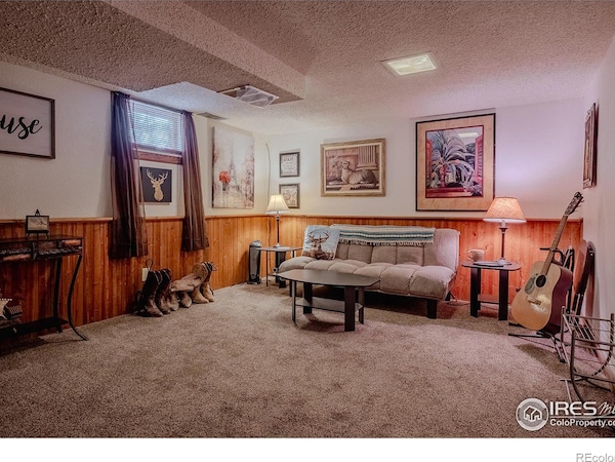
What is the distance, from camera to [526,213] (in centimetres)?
429

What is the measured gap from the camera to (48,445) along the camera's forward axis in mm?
1787

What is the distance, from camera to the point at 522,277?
432cm

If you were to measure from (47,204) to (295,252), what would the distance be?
3296 millimetres

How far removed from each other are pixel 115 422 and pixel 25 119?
2.67m

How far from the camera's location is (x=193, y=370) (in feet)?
8.52

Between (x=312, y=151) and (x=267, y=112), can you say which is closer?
(x=267, y=112)

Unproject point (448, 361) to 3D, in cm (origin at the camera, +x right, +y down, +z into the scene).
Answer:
(102, 95, 271)

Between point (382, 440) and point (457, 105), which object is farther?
point (457, 105)

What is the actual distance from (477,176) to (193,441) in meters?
4.12

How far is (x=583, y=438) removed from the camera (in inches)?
70.2

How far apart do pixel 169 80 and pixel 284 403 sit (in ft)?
8.42

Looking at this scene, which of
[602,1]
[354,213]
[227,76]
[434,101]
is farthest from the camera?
[354,213]

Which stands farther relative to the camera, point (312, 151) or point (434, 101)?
point (312, 151)

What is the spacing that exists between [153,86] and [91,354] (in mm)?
2199

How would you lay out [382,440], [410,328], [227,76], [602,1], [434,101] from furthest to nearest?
1. [434,101]
2. [410,328]
3. [227,76]
4. [602,1]
5. [382,440]

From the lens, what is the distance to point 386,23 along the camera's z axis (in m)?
2.42

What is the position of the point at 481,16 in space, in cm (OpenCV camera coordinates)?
(108, -133, 233)

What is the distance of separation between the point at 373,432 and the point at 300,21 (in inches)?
95.4

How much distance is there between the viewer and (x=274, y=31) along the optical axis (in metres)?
2.57

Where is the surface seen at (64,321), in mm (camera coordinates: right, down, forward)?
(-2032, 758, 3185)

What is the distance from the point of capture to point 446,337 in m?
3.24

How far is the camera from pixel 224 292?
16.4ft
